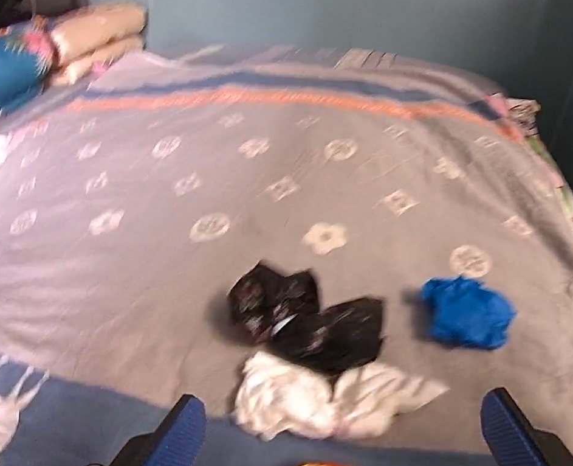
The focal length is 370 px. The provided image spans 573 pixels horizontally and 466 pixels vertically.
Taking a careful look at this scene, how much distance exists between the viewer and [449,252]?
37.9 centimetres

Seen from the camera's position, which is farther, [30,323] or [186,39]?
[186,39]

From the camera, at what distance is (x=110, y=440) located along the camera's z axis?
21.8 cm

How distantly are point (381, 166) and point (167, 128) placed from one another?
0.387 m

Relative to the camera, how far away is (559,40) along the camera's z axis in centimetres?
110.8

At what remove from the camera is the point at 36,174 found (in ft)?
1.847

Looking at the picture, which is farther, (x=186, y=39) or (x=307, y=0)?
(x=186, y=39)

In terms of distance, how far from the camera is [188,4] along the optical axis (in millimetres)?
1608

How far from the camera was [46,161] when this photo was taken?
1.937 ft

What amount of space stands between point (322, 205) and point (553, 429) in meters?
0.342

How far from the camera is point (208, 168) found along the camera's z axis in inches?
20.79

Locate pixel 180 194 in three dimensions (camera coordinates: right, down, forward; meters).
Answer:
(-0.141, -0.054, 0.484)

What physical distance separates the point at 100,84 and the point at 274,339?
92.8 centimetres

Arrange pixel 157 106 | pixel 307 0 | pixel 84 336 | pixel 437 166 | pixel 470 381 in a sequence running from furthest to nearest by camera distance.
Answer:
pixel 307 0 → pixel 157 106 → pixel 437 166 → pixel 84 336 → pixel 470 381

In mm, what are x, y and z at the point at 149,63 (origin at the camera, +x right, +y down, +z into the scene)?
(-405, -496, 952)

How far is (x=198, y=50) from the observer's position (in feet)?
5.032

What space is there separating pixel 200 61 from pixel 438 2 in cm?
97.7

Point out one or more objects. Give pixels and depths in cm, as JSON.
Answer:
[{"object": "bed", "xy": [160, 246], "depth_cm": 40.3}, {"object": "blue glove", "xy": [467, 312], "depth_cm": 27.7}]
